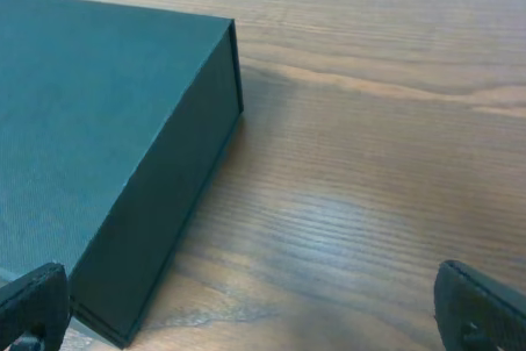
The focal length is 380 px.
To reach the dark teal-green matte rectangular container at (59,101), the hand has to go left.
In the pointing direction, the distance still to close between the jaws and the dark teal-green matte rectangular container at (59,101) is 4.6 in.
